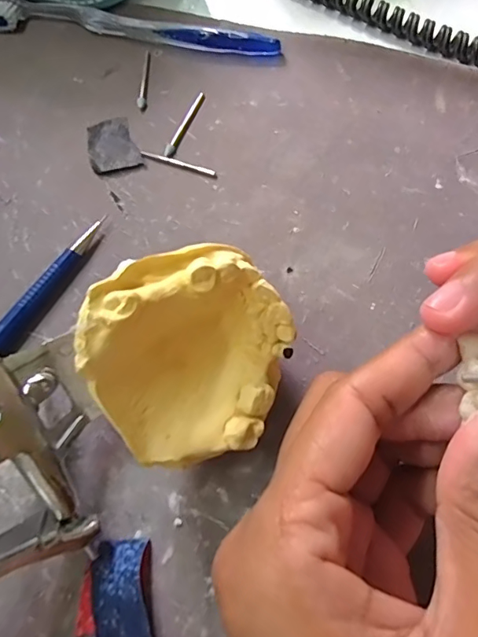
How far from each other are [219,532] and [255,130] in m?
0.17

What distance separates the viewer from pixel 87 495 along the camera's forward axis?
0.18m

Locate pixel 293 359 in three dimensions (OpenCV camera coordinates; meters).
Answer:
(0.023, 0.014, 0.184)

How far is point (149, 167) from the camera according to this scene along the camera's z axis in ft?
0.73

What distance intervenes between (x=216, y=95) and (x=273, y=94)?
0.03m

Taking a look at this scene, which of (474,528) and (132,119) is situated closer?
(474,528)

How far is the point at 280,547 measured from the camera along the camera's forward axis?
0.352 feet

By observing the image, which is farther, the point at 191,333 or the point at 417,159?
the point at 417,159

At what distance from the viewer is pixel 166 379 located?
16.2 cm

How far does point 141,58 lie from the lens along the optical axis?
0.25 m

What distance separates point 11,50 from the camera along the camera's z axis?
269mm

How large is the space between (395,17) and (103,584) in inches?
10.85

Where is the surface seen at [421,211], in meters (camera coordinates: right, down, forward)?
(0.081, -0.047, 0.191)

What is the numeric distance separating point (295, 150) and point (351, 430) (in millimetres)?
143

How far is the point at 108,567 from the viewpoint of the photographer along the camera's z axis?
0.563 feet

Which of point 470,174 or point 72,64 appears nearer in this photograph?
point 470,174

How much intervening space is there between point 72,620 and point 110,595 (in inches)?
0.60

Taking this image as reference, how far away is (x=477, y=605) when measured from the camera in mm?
98

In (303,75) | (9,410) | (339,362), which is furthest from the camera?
(303,75)

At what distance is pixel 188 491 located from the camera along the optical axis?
177mm

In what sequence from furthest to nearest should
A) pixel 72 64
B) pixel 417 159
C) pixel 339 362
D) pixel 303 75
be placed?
pixel 72 64 → pixel 303 75 → pixel 417 159 → pixel 339 362

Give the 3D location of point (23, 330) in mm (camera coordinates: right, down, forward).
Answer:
(-83, 2, 207)
